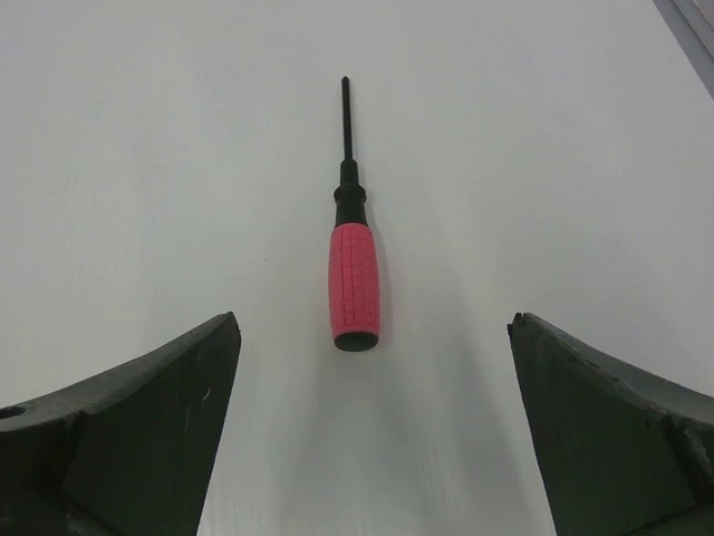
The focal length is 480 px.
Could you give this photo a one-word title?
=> Screwdriver
How far does the camera sit from the point at column 649, row 132 (cm)? Just the number.
=> 25.9
How far from the camera would you say the point at column 289, row 122 is (cm)? Just the number.
=> 26.7
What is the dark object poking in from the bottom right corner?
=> It looks like one of the gripper's dark fingers.
What's the camera depth reading for the screwdriver at column 353, row 285 (cm)? Just the number.
=> 20.4
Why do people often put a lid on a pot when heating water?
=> A lid keeps the heat in, so the water boils faster.
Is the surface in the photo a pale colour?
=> Yes, the surface is a pale whitish grey.
Identify whichever of the point at column 599, row 95 and the point at column 559, row 428 lies farther from the camera.
=> point at column 599, row 95
